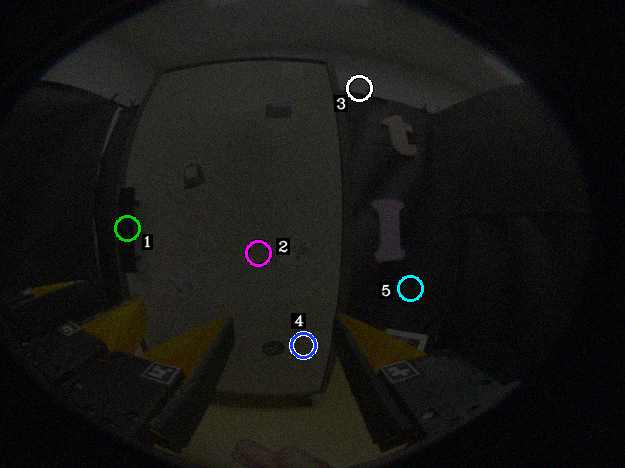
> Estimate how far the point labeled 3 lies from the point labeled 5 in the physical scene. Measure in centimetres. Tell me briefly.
104.7 cm or so.
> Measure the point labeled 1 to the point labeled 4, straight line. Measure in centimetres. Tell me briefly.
Somewhere around 33.3 cm.
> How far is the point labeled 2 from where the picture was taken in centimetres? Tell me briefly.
I'd estimate 26.2 cm.
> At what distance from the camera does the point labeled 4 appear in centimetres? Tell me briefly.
Somewhere near 27.8 cm.
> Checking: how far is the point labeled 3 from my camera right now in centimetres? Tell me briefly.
About 75.4 cm from the camera.
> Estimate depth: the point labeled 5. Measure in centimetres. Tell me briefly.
The camera is 78.2 cm from the point labeled 5.
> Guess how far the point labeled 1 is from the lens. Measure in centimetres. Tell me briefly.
Approximately 21.4 cm.
